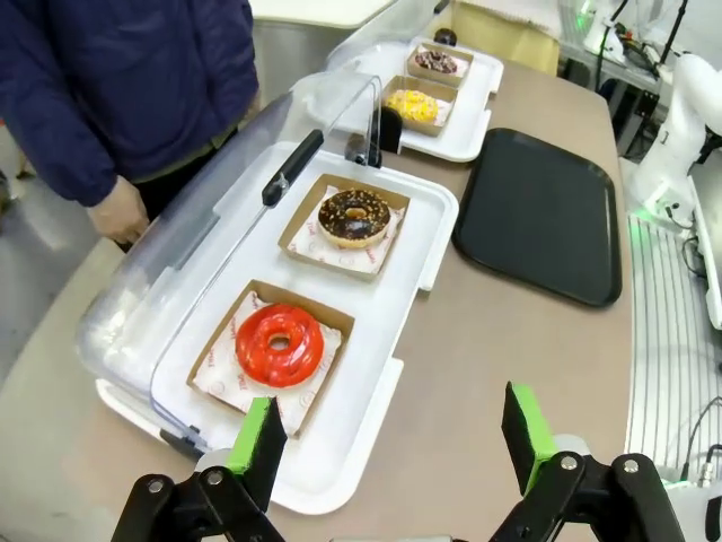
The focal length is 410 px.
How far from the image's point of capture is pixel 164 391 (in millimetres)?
400

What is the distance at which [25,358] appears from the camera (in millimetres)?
1235

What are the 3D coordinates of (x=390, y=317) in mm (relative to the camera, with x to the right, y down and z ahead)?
(34, 47, 470)

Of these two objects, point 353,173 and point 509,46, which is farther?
point 509,46

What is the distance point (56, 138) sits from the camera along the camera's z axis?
426 millimetres

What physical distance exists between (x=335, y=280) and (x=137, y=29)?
0.439 metres

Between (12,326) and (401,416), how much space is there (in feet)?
5.818

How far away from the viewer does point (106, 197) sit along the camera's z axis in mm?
549

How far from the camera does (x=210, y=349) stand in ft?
1.350

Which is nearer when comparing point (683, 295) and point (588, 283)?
point (588, 283)

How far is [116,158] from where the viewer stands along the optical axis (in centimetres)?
56.2

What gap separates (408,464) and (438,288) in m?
0.219

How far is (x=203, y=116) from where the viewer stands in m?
0.615

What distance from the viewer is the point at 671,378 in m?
0.583

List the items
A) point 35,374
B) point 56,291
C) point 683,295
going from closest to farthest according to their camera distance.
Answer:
1. point 683,295
2. point 35,374
3. point 56,291

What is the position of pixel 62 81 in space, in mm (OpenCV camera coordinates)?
(-413, -270, 410)

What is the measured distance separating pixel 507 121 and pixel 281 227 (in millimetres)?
510
